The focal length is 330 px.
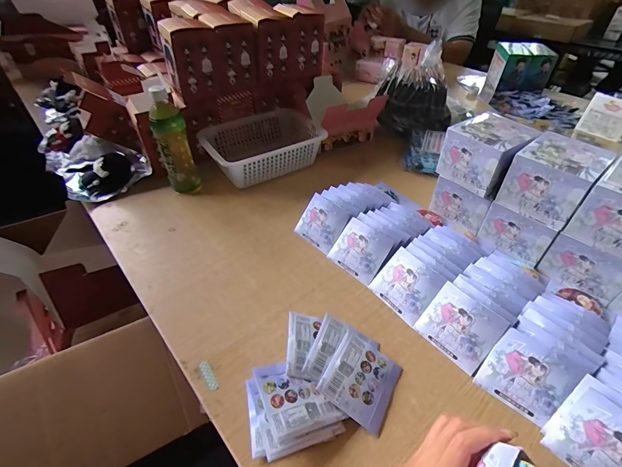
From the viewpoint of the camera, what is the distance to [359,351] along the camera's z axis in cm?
43.1

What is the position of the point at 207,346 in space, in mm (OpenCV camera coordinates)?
(-146, 159, 462)

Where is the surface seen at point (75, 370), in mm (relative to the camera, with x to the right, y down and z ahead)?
(-404, 234, 562)

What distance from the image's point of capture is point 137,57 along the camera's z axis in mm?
955

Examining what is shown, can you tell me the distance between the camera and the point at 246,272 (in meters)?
0.536

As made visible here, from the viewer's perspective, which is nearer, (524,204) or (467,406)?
(467,406)

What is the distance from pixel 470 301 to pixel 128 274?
0.543m

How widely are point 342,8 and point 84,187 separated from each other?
3.289ft

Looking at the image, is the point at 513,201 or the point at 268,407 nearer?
the point at 268,407

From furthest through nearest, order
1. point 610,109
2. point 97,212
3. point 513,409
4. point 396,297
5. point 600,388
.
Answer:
1. point 610,109
2. point 97,212
3. point 396,297
4. point 513,409
5. point 600,388

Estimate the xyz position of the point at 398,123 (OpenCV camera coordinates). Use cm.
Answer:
(23.5, -29.5, 88.1)

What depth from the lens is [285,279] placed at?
0.536 metres

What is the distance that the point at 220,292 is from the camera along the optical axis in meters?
0.518

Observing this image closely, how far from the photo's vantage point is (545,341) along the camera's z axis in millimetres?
406

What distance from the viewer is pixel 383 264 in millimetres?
531

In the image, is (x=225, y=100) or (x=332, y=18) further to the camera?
(x=332, y=18)

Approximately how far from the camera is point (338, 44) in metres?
1.153

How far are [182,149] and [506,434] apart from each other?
680 millimetres

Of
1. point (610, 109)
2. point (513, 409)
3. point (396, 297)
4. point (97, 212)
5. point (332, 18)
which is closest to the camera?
point (513, 409)

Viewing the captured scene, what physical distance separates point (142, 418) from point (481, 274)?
60.6cm

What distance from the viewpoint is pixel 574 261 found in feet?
1.665

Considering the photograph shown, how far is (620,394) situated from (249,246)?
526mm

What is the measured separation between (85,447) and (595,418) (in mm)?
704
